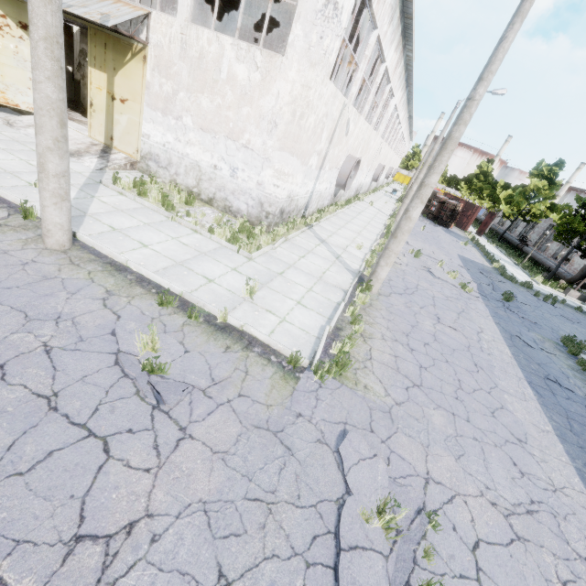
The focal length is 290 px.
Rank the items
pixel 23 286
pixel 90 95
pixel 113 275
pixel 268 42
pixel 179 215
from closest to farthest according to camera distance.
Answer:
pixel 23 286
pixel 113 275
pixel 179 215
pixel 90 95
pixel 268 42

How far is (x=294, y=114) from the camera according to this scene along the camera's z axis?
374 inches

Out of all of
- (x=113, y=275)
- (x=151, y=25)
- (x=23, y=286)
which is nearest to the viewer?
(x=23, y=286)

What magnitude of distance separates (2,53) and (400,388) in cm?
1883

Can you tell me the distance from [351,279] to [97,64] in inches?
503

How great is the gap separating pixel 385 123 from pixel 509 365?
2247 cm

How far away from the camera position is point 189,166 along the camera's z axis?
453 inches

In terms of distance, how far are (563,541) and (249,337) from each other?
584 cm

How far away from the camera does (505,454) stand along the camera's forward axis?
18.1ft

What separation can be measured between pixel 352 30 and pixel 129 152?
16.7m

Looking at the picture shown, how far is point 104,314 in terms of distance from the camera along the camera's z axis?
5.07m

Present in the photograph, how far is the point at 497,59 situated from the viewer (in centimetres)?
682

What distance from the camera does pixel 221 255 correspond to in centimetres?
842

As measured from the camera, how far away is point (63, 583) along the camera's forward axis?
2.44m

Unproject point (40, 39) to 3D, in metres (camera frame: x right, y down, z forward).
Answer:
(-3.84, -3.85, 4.46)

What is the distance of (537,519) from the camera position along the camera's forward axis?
4531 mm

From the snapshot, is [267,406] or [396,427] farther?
[396,427]

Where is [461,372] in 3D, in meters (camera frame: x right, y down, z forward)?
(4.29, 2.02, 7.48)

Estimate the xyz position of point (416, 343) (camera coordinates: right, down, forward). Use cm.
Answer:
(334, 138, 794)

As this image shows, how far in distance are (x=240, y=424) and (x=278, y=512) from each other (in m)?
1.19

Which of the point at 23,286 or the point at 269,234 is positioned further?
the point at 269,234

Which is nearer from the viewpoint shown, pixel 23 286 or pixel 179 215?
pixel 23 286

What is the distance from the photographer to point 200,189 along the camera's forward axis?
11.7 m
